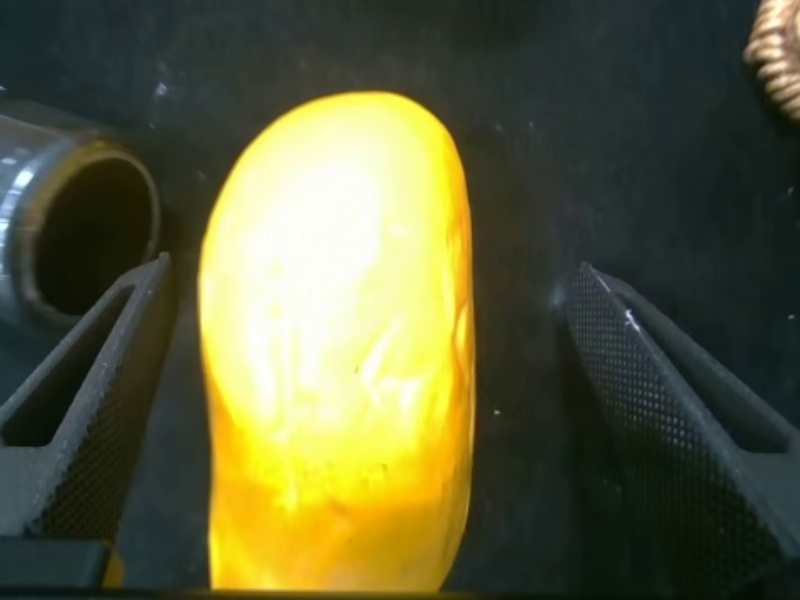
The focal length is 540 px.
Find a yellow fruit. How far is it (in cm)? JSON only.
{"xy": [337, 324], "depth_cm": 9.5}
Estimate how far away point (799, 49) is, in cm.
13.5
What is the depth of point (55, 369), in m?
0.091
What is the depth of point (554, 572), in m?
0.136
